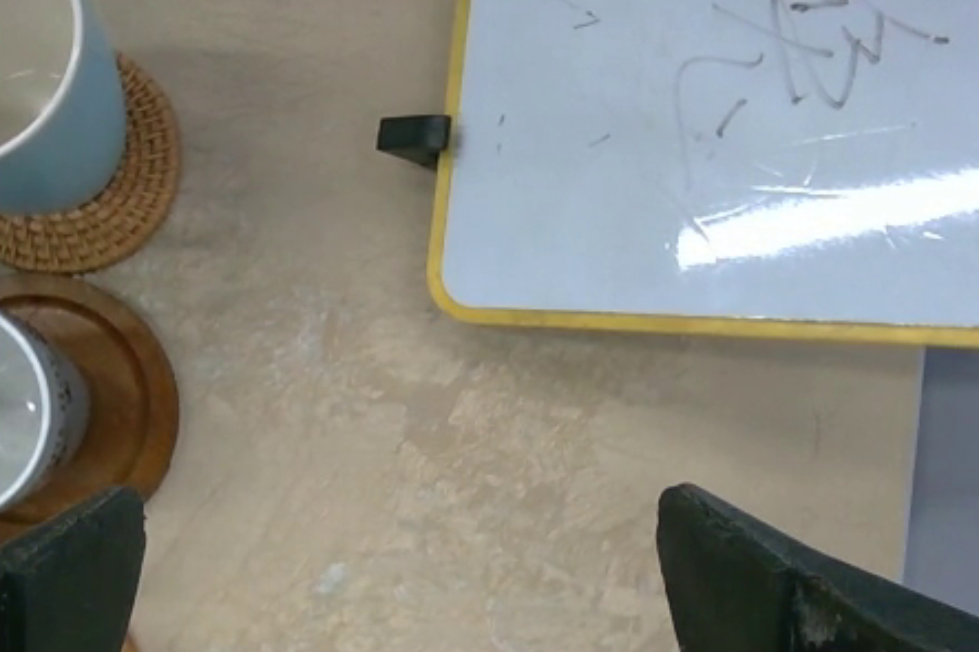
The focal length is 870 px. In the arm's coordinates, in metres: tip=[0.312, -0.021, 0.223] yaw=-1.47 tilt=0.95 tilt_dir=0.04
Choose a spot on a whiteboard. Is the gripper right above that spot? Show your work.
Whiteboard: at (756, 93)
Where the gripper would land: (363, 476)
Gap right in the image: about 0.128 m
Gap up in the image: about 0.128 m
Image right, in the arm's axes = (cos(yaw), sin(yaw)) = (cos(-1.47), sin(-1.47)) = (0.101, -0.995)
Image up, in the arm's axes = (-sin(yaw), cos(yaw)) = (0.995, 0.101)
Move = gap right * image right + gap up * image up = 0.128 * (0.101, -0.995) + 0.128 * (0.995, 0.101) = (0.140, -0.114) m
New position = tip + move = (0.312, -0.021) + (0.140, -0.114) = (0.452, -0.135) m
Length of the move = sqrt(0.140^2 + (-0.114)^2) = 0.181 m
Lined up (within 0.02 m)? 0.181 >= 0.02, so no
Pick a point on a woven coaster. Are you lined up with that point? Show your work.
Woven coaster: at (89, 237)
Where the gripper would land: (363, 476)
Gap right in the image: about -0.110 m
Gap up in the image: about 0.096 m
Image right, in the arm's axes = (cos(yaw), sin(yaw)) = (cos(-1.47), sin(-1.47)) = (0.101, -0.995)
Image up, in the arm's axes = (-sin(yaw), cos(yaw)) = (0.995, 0.101)
Move = gap right * image right + gap up * image up = -0.110 * (0.101, -0.995) + 0.096 * (0.995, 0.101) = (0.084, 0.119) m
New position = tip + move = (0.312, -0.021) + (0.084, 0.119) = (0.396, 0.098) m
Length of the move = sqrt(0.084^2 + 0.119^2) = 0.146 m
Lined up (within 0.02 m)? 0.146 >= 0.02, so no
